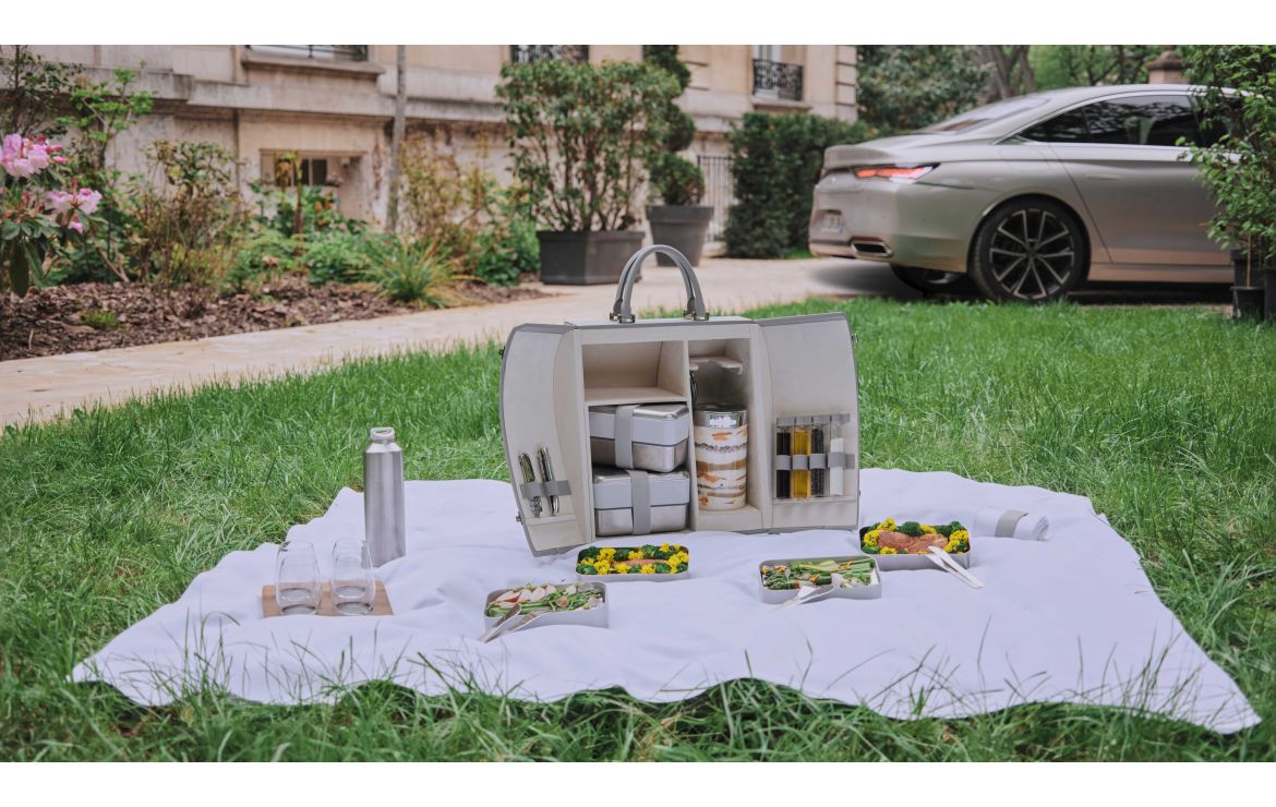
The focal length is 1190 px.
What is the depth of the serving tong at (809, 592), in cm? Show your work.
Edge pixels: (780, 606), (844, 578)
Real size ≈ 14.7 cm
Size in the image = √((844 - 780)² + (606 - 578)²) = 70 px
Distance = focal length × real size / size in the image = 1190 × 14.7 / 70 = 249.9 cm
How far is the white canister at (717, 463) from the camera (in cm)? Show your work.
Edge pixels: (720, 405), (720, 510)
Real size ≈ 27.5 cm
Size in the image = 510 - 405 = 105 px
Distance = focal length × real size / size in the image = 1190 × 27.5 / 105 = 311.7 cm
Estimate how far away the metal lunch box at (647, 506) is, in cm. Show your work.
Edge pixels: (593, 501), (690, 501)
Real size ≈ 24.9 cm
Size in the image = 690 - 593 = 97 px
Distance = focal length × real size / size in the image = 1190 × 24.9 / 97 = 305.5 cm
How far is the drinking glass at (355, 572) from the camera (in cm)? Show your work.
Edge pixels: (353, 538), (352, 615)
Real size ≈ 16.5 cm
Size in the image = √((353 - 352)² + (615 - 538)²) = 77 px
Distance = focal length × real size / size in the image = 1190 × 16.5 / 77 = 255.0 cm
